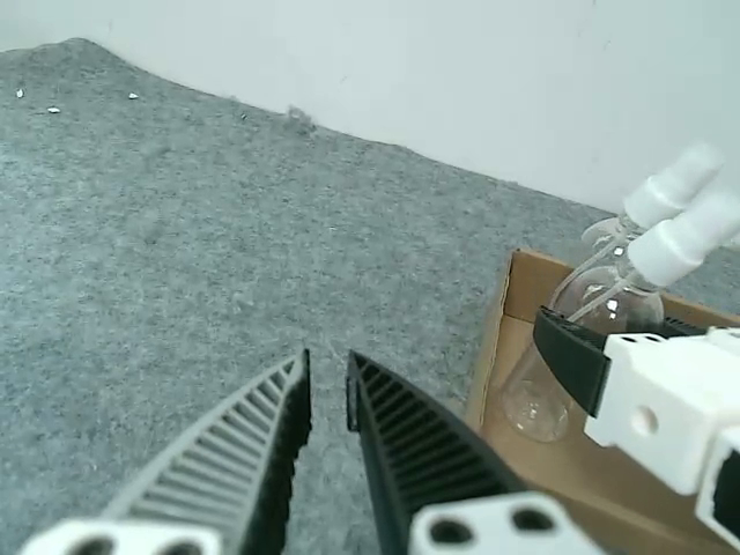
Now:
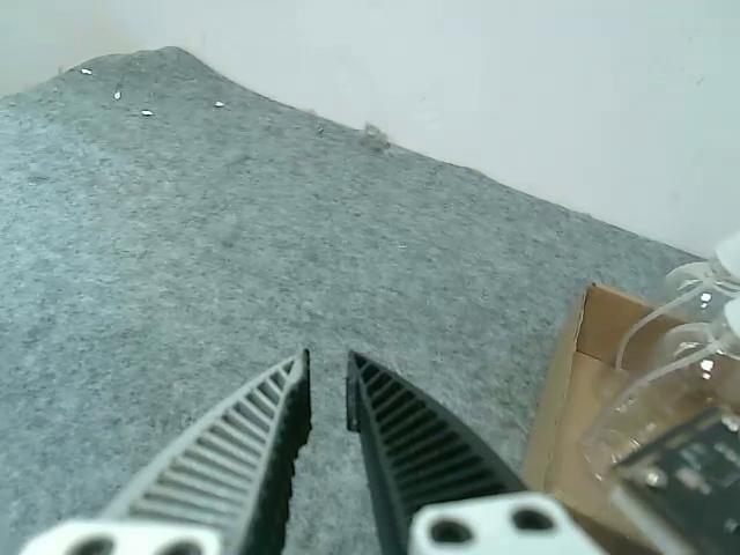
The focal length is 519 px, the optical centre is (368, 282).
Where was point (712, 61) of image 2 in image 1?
[618, 23]
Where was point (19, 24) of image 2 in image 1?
out of view
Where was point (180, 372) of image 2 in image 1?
[106, 379]
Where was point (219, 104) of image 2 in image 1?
[132, 96]
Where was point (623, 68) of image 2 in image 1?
[535, 36]
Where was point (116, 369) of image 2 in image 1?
[35, 382]
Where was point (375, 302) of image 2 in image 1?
[308, 287]
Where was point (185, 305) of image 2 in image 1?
[107, 309]
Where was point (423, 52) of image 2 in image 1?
[340, 30]
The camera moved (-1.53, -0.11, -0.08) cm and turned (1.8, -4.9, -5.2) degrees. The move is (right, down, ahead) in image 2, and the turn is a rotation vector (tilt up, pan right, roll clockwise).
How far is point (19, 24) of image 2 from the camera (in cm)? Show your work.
Same point in image 1: out of view, so can't triangulate
Depth ≈ 69.0 cm
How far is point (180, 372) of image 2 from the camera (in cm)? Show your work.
Same point in image 1: (106, 379)
Lens distortion: small
With the camera's turn undone = (106, 379) rotated by (-1.8, 4.9, 5.2) degrees = (150, 370)
Shift in x = 150 - 180 = -30 px
Pixels from centre = 150 - 368 = -218 px
Depth = (focal length × move right - pixels from centre × move ahead) / shift = (519 × (-1.53) - (-218) × (-0.08)) / (-30) = (-794.07 - 17.44) / (-30) = -811.51 / (-30) = 27.1 cm
